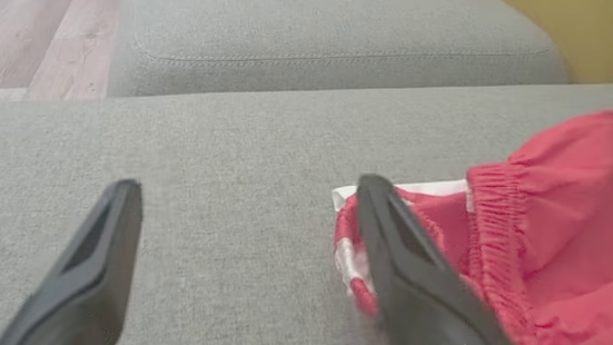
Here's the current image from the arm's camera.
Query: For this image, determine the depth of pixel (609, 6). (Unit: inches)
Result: 27.2 inches
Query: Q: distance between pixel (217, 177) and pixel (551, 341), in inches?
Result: 7.7 inches
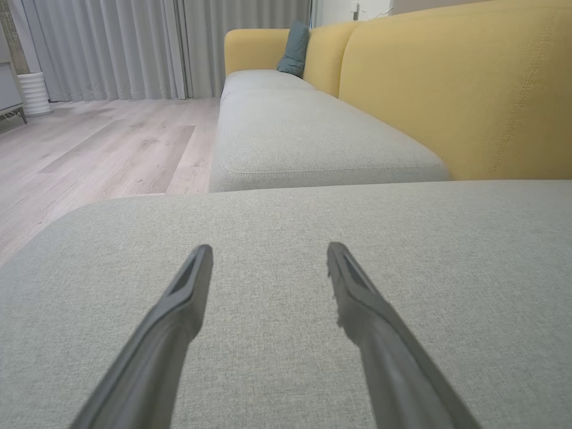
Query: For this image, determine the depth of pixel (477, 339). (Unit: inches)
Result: 8.8 inches
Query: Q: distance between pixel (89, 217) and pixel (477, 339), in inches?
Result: 18.2 inches
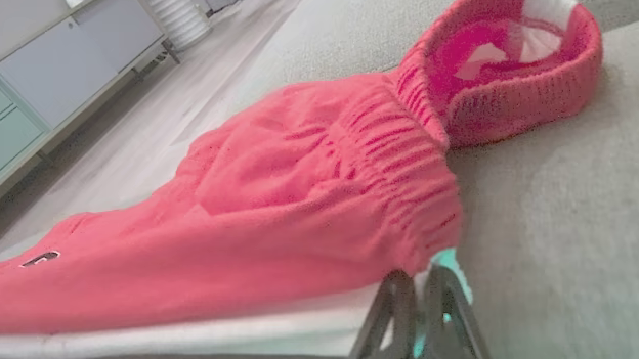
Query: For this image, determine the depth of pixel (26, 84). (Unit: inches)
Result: 96.2 inches
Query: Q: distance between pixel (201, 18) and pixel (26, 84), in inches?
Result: 52.3 inches
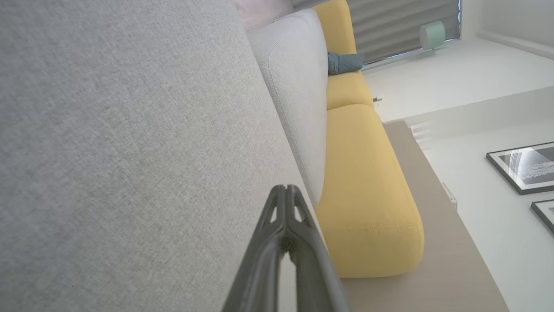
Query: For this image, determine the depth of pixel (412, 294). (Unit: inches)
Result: 31.3 inches
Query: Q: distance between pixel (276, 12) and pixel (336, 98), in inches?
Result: 41.8 inches
